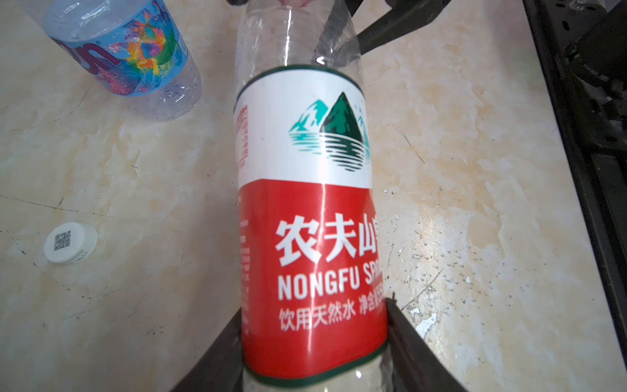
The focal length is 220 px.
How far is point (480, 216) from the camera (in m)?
0.18
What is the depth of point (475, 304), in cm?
16.2
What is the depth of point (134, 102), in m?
0.19
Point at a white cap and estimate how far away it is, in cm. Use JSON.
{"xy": [70, 241], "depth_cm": 16.7}
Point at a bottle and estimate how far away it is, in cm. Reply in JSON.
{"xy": [120, 37], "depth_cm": 15.2}
